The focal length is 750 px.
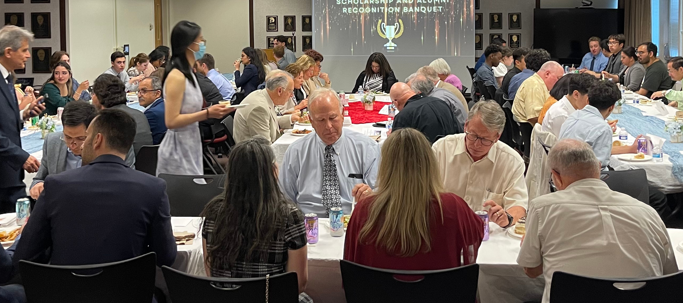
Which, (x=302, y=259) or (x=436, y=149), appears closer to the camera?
(x=302, y=259)

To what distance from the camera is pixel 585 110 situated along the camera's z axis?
521 centimetres

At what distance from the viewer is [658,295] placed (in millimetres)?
2594

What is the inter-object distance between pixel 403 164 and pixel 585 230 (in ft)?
2.30

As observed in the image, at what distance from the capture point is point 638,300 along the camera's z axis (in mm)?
2589

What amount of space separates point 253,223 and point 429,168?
0.69 meters

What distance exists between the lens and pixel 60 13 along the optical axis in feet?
38.1

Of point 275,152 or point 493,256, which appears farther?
point 275,152

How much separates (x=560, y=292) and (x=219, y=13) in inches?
588

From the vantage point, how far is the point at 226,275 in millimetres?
2841

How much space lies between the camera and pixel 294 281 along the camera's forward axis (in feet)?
8.56

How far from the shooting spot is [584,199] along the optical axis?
2.81 m

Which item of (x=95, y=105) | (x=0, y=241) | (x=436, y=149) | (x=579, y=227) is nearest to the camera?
(x=579, y=227)

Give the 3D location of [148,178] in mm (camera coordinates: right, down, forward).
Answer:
(-740, 104, 2868)

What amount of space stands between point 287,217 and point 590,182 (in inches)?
44.6

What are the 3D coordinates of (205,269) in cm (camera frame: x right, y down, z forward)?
(-54, 47, 299)

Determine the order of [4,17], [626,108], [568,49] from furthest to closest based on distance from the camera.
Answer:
[568,49] > [4,17] > [626,108]

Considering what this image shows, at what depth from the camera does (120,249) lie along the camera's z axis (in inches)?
112

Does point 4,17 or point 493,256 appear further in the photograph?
point 4,17

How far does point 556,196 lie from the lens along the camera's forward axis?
2866 mm

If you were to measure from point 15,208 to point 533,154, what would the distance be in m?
3.13

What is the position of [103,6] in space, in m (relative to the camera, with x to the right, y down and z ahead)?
(-4.16, -2.53, 12.97)

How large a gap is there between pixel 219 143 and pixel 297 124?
1163mm
